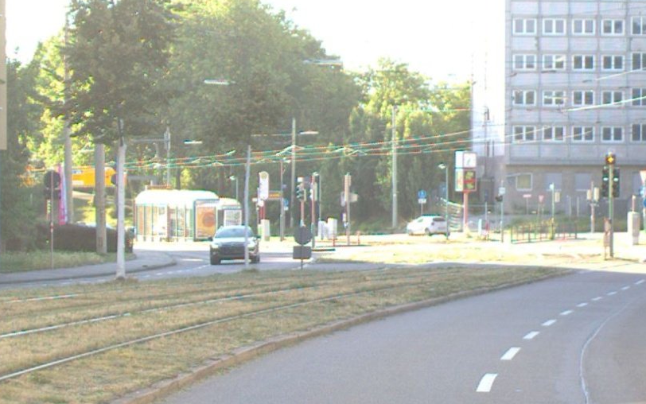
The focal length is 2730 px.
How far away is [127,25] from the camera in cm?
6350

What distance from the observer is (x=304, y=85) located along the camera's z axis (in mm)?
79543

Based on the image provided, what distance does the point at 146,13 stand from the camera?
65142 mm

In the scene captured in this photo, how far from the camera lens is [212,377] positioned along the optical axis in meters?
25.3

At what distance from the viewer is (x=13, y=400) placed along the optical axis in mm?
19766

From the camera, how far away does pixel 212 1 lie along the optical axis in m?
65.4

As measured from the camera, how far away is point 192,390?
77.3 ft

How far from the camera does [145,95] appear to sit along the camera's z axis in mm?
63664

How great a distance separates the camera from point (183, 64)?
210ft
